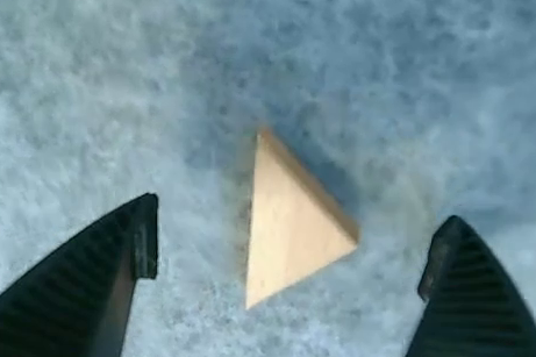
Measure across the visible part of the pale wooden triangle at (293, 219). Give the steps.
True size ~ 2.6 cm
Edge pixels: (251, 217), (356, 224)
Size in pixels = sqrt((356 - 251)**2 + (224 - 217)**2) = 105 px
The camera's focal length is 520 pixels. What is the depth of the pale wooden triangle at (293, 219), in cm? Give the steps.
Depth = focal length * true size / size in pixels = 520 * 2.6 / 105 = 12.9 cm
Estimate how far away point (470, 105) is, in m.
0.113
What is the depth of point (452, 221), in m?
0.117
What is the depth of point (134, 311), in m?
0.159
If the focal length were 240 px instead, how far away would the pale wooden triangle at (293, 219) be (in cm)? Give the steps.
Depth = focal length * true size / size in pixels = 240 * 2.6 / 105 = 5.9 cm
